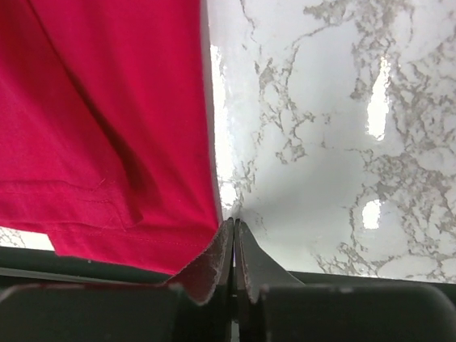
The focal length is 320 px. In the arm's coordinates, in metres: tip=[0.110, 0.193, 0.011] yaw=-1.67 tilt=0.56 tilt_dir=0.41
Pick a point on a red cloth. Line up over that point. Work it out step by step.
Red cloth: pixel (95, 145)
Spot straight below the gripper: (235, 225)
Gap right in the image ≈ -0.066 m
Gap up in the image ≈ 0.038 m
Image right, in the arm's axes = (cos(yaw), sin(yaw)) = (cos(-1.67), sin(-1.67)) = (-0.099, -0.995)
Image up, in the arm's axes = (-sin(yaw), cos(yaw)) = (0.995, -0.099)
Move = gap right · image right + gap up · image up = -0.066 · (-0.099, -0.995) + 0.038 · (0.995, -0.099) = (0.044, 0.062) m
New position = tip + move = (0.110, 0.193) + (0.044, 0.062) = (0.154, 0.255) m
Distance to move = √(0.044² + 0.062²) = 0.076 m
Lined up before moving (within 0.02 m)? 0.076 ≥ 0.02, so no
